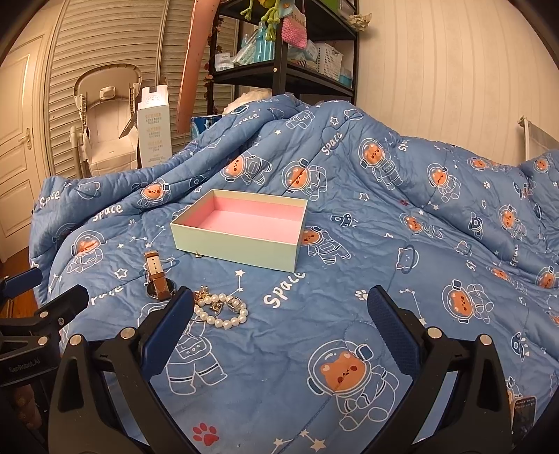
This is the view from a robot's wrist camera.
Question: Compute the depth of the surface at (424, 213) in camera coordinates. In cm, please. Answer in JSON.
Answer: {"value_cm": 44.9}

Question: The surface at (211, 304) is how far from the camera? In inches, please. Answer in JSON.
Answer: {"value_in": 9.5}

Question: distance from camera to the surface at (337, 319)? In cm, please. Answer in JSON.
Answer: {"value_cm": 23.1}

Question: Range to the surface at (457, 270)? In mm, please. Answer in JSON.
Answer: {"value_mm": 275}

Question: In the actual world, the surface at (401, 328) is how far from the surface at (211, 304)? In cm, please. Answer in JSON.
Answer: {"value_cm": 22.6}

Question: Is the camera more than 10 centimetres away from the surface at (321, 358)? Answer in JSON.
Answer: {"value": true}

